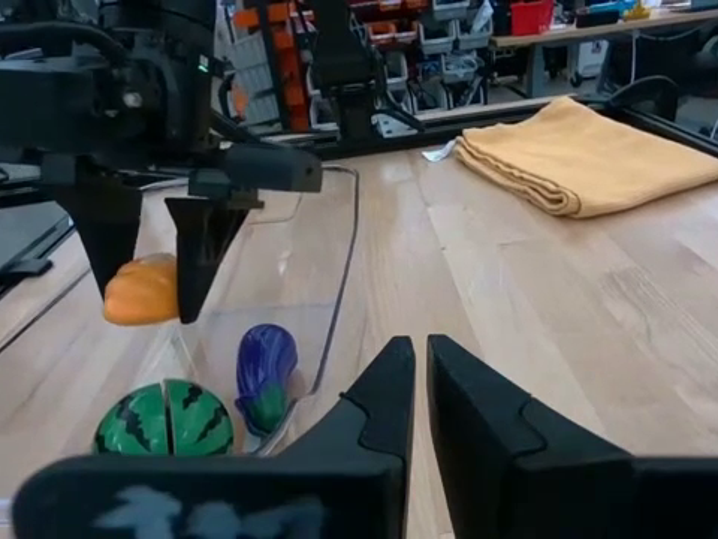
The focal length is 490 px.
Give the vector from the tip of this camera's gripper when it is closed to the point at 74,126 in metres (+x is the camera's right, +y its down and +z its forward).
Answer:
(-0.115, -0.070, 0.069)

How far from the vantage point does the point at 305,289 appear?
37.0cm

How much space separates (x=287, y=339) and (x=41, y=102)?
16.5cm

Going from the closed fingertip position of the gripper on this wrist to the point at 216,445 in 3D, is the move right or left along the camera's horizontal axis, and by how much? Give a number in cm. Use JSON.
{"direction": "left", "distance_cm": 7.1}

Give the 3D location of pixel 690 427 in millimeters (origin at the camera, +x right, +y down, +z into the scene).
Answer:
(154, 73, 224)

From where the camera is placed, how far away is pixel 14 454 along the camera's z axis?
10.40 inches

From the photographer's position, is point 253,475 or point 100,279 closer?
point 253,475

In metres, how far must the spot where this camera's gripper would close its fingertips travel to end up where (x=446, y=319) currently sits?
0.213

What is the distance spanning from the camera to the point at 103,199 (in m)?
0.255

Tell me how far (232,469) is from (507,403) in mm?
48

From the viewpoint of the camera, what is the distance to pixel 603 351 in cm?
27.4

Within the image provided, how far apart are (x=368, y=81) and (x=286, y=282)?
335 millimetres

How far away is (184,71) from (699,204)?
40.6 cm

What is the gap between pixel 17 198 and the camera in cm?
62.3

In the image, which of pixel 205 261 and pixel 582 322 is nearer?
pixel 205 261

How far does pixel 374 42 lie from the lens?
1.557 metres

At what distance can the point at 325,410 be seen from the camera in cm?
26.3

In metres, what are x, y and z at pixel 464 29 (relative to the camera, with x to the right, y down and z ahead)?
(0.332, -0.754, 1.531)

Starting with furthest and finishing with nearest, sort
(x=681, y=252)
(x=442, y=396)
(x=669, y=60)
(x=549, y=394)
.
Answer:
(x=669, y=60)
(x=681, y=252)
(x=549, y=394)
(x=442, y=396)

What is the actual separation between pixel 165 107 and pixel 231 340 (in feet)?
0.538

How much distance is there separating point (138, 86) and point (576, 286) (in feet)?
0.928

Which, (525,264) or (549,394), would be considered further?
(525,264)

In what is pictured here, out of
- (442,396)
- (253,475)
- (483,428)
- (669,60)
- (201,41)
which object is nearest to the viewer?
(253,475)

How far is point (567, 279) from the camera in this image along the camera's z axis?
33.7cm

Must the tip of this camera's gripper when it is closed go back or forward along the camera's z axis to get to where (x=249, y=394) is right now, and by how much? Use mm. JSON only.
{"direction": "forward", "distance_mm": 136}

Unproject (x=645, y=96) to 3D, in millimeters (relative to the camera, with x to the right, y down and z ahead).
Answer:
(352, -212, 595)

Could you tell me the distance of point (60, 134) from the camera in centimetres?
17.9
